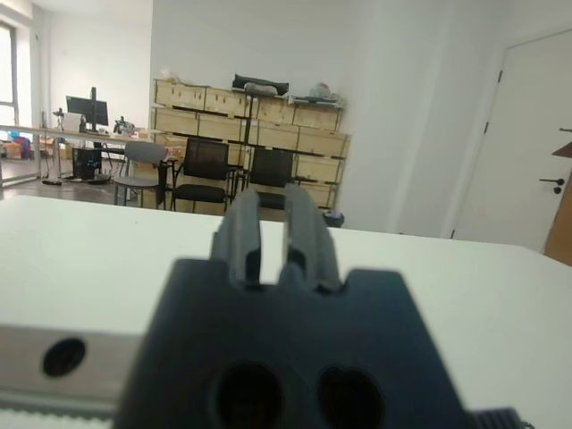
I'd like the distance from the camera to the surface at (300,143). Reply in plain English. The z-distance from the camera to the surface at (300,143) is 2.91m.
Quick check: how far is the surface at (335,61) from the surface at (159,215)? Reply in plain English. The distance of the surface at (335,61) from the surface at (159,215) is about 3.13m.
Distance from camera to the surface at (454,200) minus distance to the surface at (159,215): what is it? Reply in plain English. In this image, the surface at (454,200) is behind the surface at (159,215) by roughly 2.18m.
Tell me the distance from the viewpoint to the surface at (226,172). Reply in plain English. The depth of the surface at (226,172) is 2.77m.
